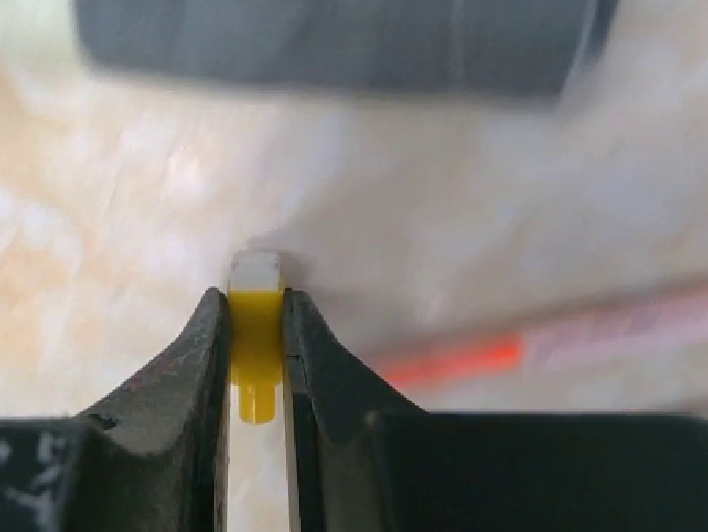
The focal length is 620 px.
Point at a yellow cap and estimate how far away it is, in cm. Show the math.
Location: (254, 285)
Endpoints: (255, 252), (255, 422)
Apparent span = 422 - 252 = 170 px
True span ≈ 4.1 cm
Distance = focal length × true span / apparent span = 620 × 4.1 / 170 = 15.0 cm
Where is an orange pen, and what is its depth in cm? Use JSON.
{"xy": [686, 317], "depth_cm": 13.8}
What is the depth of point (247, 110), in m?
0.143
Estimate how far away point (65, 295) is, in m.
0.161
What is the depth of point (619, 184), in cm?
13.8
